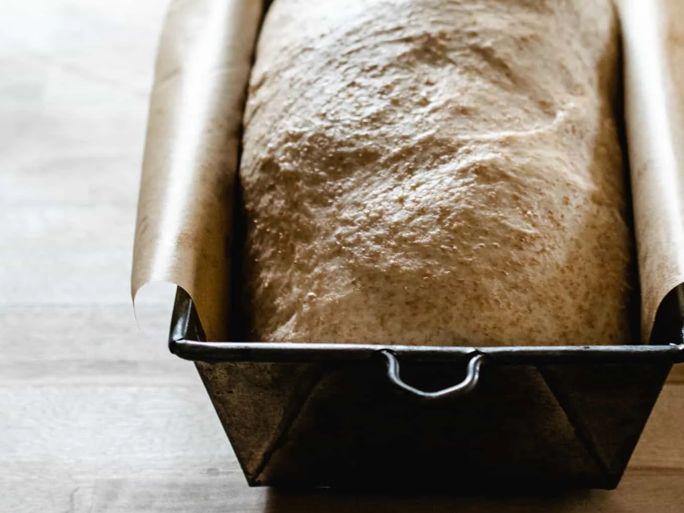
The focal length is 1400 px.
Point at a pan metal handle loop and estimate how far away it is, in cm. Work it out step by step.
Location: (442, 392)
Edge pixels: (389, 375), (478, 381)
Size in pixels = √((478 - 389)² + (381 - 375)²) = 89 px
Actual size ≈ 2.1 cm
Depth = focal length · actual size / size in pixels = 1400 · 2.1 / 89 = 33.0 cm
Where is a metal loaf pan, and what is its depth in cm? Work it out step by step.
Location: (435, 385)
Edge pixels: (177, 289), (630, 455)
Size in pixels = √((630 - 177)² + (455 - 289)²) = 482 px
Actual size ≈ 12.6 cm
Depth = focal length · actual size / size in pixels = 1400 · 12.6 / 482 = 36.6 cm
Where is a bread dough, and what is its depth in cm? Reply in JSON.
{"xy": [439, 144], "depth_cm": 38.6}
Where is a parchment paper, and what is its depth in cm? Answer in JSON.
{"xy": [657, 122], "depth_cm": 40.8}
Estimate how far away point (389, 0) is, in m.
0.419
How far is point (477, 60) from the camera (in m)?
0.405
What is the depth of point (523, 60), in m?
0.411
